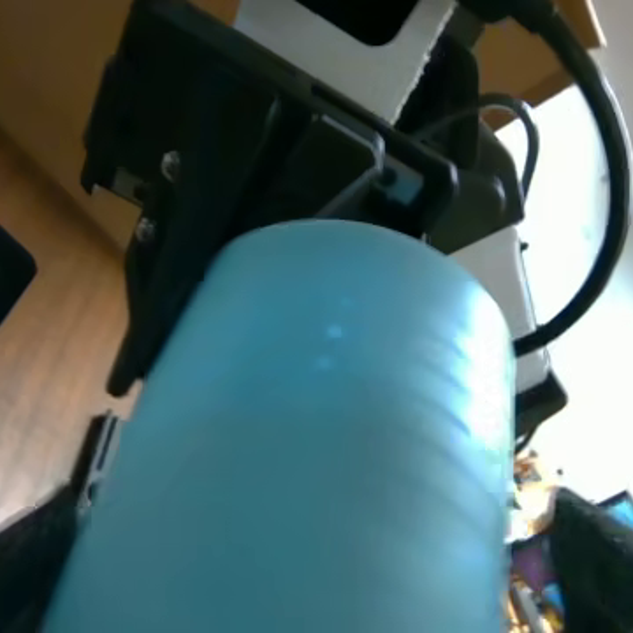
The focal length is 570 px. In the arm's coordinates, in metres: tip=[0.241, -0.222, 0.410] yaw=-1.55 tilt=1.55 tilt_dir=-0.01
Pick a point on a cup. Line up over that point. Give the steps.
Cup: pixel (317, 440)
Where the gripper would land: left of the picture
Error right in the picture ~ -0.018 m (measured in the arm's xy plane; from this camera angle, the point appears right of the landing spot)
Error up in the picture ~ -0.008 m
Picture right, in the arm's axes = (cos(yaw), sin(yaw)) = (cos(-1.55), sin(-1.55)) = (0.021, -1.000)
Picture up, in the arm's axes = (-sin(yaw), cos(yaw)) = (1.000, 0.021)
Move = error right * picture right + error up * picture up = -0.018 * (0.021, -1.000) + (-0.008) * (1.000, 0.021) = (-0.008, 0.018) m
Goal = tip + move = (0.241, -0.222) + (-0.008, 0.018) = (0.233, -0.204) m
Distance to move = sqrt((-0.008)**2 + 0.018**2) = 0.01970 m
Lined up to begin with (within 0.02 m)? 0.01970 < 0.02, so yes
